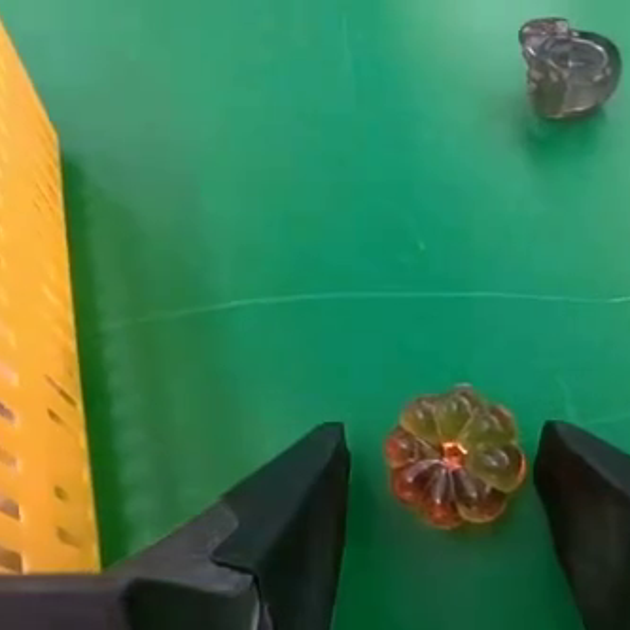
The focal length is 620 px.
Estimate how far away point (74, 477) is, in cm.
11.1
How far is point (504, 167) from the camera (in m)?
0.14
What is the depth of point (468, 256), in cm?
13.4
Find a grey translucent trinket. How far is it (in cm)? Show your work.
Location: (568, 69)
Opposite edges: (526, 73), (619, 59)
Apparent size = √((619 − 526)² + (73 − 59)²) = 94 px
Actual size ≈ 2.1 cm
Distance = focal length × actual size / apparent size = 620 × 2.1 / 94 = 13.9 cm
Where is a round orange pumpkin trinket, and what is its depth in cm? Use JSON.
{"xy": [453, 456], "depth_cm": 10.8}
